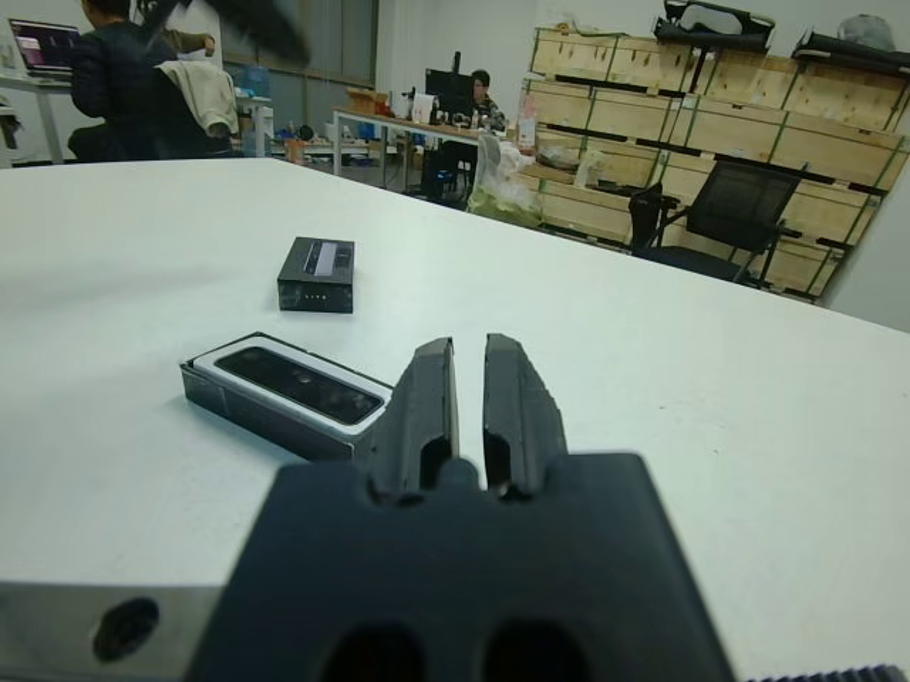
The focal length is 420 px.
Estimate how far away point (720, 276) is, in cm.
194.1
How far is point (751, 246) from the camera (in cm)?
199.0
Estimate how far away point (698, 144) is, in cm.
223.0
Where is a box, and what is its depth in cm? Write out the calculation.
Position in the image: (317, 273)
Edges: (281, 273), (353, 276)
Size in pixels = √((353 − 281)² + (276 − 273)²) = 72 px
Physical size ≈ 5.3 cm
Depth = focal length × physical size ÷ size in pixels = 420 × 5.3 ÷ 72 = 30.9 cm
